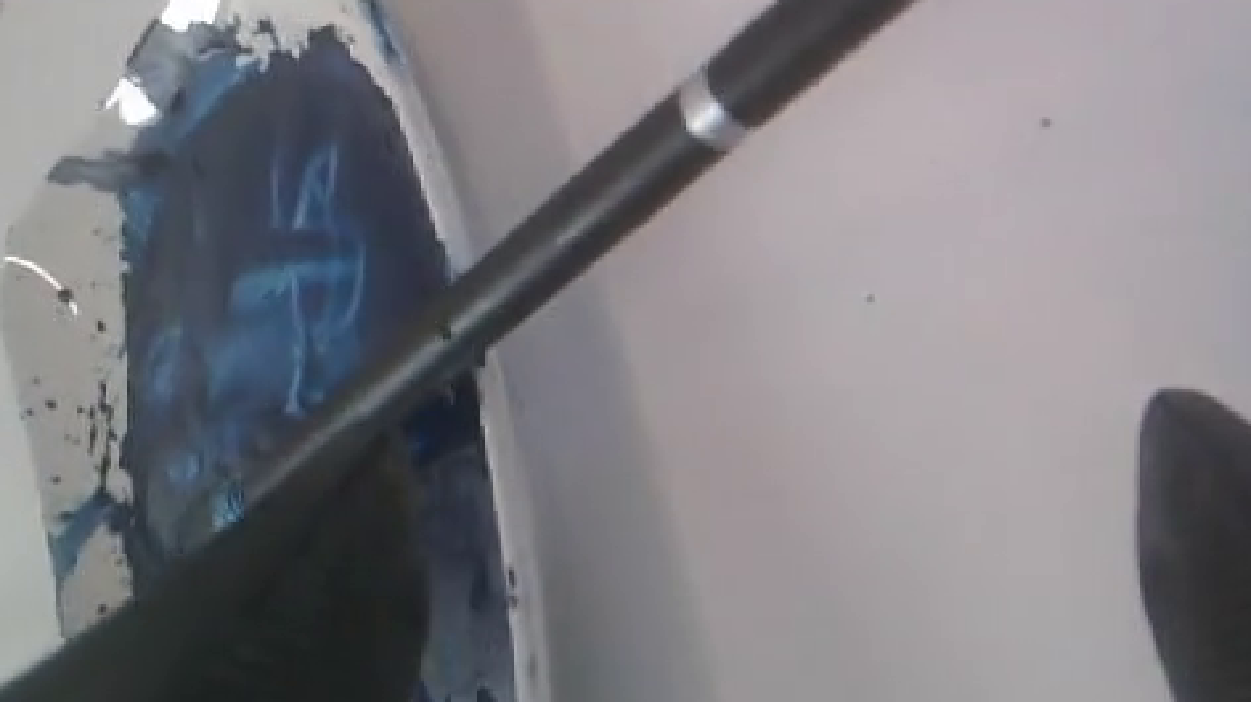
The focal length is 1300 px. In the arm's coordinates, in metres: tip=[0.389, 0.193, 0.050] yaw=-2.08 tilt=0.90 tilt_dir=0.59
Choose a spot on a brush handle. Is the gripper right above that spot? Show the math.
Brush handle: pixel (536, 260)
Going straight down, the gripper lands at: (1062, 456)
Offset right in the image ~ -0.060 m
Offset up in the image ~ 0.020 m
Image right, in the arm's axes = (cos(yaw), sin(yaw)) = (cos(-2.08), sin(-2.08)) = (-0.487, -0.873)
Image up, in the arm's axes = (-sin(yaw), cos(yaw)) = (0.873, -0.487)
Move = offset right * image right + offset up * image up = -0.060 * (-0.487, -0.873) + 0.020 * (0.873, -0.487) = (0.047, 0.043) m
Target = tip + move = (0.389, 0.193) + (0.047, 0.043) = (0.436, 0.236) m
Distance to move = sqrt(0.047**2 + 0.043**2) = 0.064 m
Lined up (within 0.02 m)? 0.064 >= 0.02, so no
